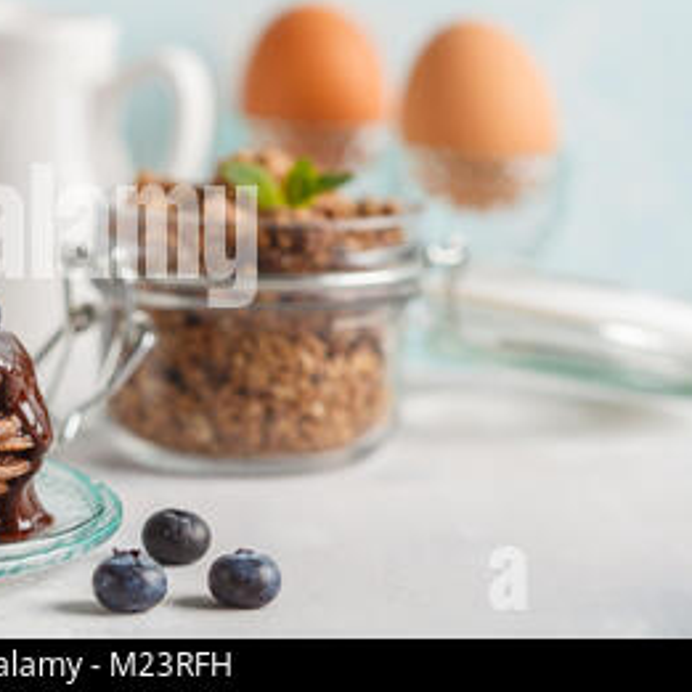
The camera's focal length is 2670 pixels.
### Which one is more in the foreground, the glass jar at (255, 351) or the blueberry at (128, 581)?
The blueberry.

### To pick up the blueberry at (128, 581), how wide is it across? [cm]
1.6 cm.

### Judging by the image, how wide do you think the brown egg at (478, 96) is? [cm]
4.0 cm.

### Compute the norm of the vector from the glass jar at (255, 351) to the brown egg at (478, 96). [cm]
17.6 cm.

